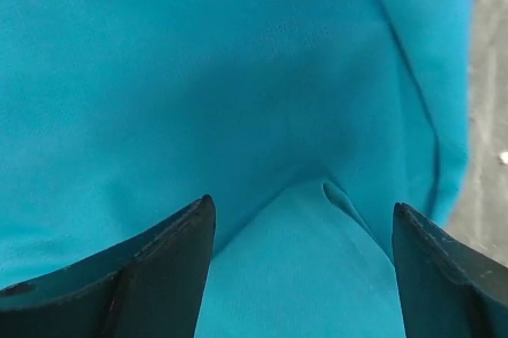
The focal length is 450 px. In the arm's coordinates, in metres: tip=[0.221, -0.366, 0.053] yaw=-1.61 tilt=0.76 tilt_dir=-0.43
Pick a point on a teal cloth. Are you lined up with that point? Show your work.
Teal cloth: at (249, 43)
Going straight down, the gripper lands at: (276, 185)
Gap right in the picture ≈ -0.011 m
Gap up in the picture ≈ 0.056 m
Picture right, in the arm's axes = (cos(yaw), sin(yaw)) = (cos(-1.61), sin(-1.61)) = (-0.039, -0.999)
Picture up, in the arm's axes = (-sin(yaw), cos(yaw)) = (0.999, -0.039)
Move = gap right · picture right + gap up · picture up = -0.011 · (-0.039, -0.999) + 0.056 · (0.999, -0.039) = (0.056, 0.009) m
New position = tip + move = (0.221, -0.366) + (0.056, 0.009) = (0.277, -0.357) m
Length of the move = √(0.056² + 0.009²) = 0.057 m
Lined up (within 0.02 m)? 0.057 ≥ 0.02, so no
